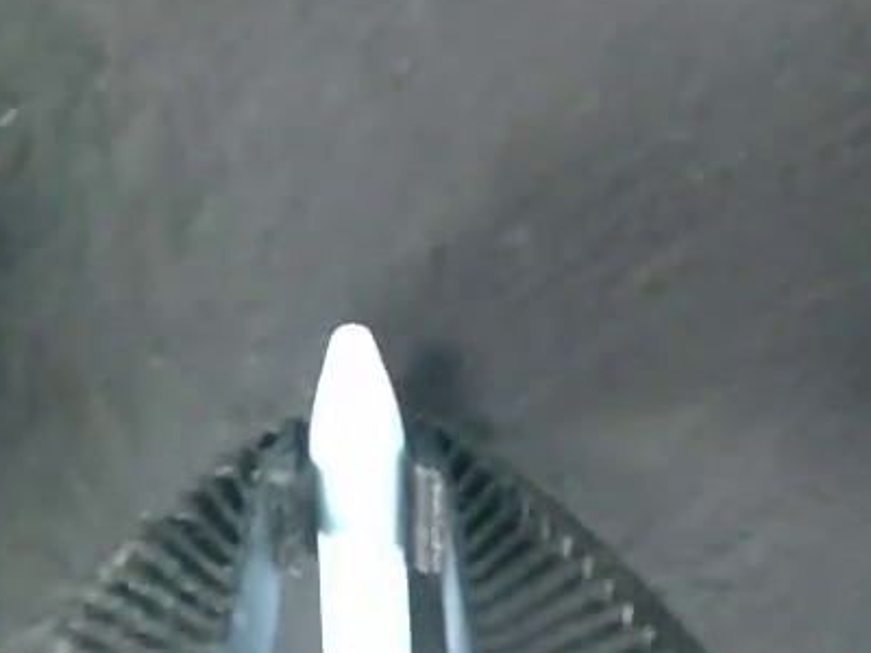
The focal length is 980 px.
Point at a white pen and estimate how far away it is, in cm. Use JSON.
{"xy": [353, 427], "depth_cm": 12.2}
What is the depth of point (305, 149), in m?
0.121
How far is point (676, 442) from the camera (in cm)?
13.4
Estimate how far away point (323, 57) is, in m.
0.116
